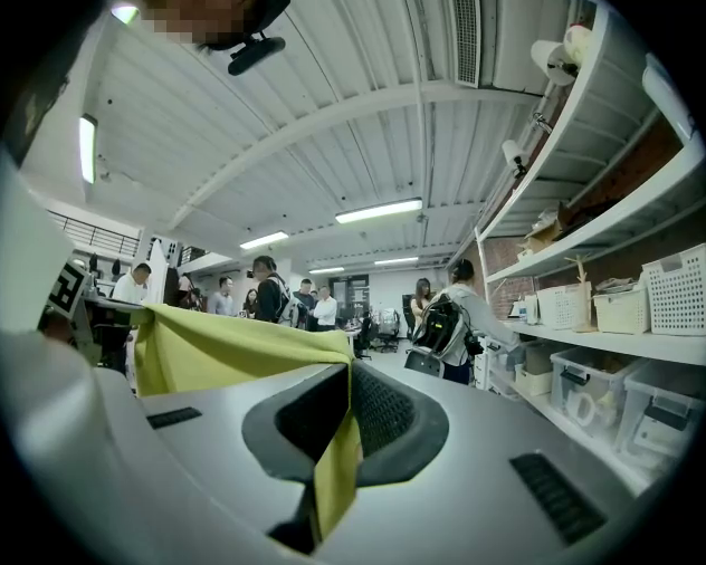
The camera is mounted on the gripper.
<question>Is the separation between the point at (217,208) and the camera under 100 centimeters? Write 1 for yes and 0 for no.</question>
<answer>0</answer>
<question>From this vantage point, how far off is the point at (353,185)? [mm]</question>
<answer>2131 millimeters, roughly.</answer>
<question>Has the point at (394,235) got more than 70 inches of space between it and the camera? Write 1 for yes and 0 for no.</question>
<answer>1</answer>
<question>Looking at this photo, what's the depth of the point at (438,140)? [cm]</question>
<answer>Roughly 133.4 centimeters.</answer>
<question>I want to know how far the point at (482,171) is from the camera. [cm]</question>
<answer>I'd say 164.4 centimeters.</answer>
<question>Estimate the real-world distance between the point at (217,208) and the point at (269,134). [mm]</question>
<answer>About 1805 millimeters.</answer>
